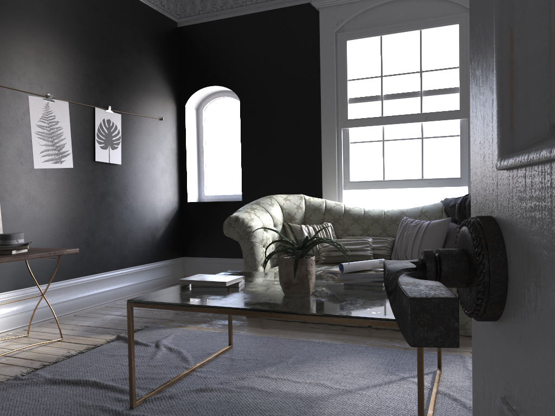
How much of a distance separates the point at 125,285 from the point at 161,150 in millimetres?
1784

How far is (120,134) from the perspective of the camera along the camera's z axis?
214 inches

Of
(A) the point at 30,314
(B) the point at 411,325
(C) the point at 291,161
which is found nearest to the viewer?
(B) the point at 411,325

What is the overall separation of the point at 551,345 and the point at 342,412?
2.29m

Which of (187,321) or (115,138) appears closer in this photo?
(187,321)

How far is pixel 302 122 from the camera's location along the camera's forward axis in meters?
5.90

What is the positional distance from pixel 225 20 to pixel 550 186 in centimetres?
657

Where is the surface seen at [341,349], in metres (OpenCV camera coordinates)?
(0.45, 0.93, 3.38)

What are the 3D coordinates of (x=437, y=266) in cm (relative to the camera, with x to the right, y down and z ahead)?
(12, 4, 36)

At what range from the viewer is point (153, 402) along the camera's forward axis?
2.53 metres

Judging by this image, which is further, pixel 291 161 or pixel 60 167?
pixel 291 161

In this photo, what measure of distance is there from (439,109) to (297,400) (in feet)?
12.5

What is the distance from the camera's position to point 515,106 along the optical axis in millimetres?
315

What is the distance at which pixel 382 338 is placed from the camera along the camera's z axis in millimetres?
3644

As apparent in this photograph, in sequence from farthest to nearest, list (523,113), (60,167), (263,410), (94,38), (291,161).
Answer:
(291,161) → (94,38) → (60,167) → (263,410) → (523,113)

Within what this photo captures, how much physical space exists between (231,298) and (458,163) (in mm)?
3683

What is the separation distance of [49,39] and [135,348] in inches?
120

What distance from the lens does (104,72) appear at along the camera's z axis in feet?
17.2

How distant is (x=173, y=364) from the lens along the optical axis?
3.13m

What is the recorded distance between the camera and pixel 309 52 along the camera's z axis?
584 cm

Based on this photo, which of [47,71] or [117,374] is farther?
[47,71]

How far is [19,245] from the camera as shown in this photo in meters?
3.44

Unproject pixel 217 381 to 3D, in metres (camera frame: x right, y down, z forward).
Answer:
(-0.35, 0.96, 2.81)
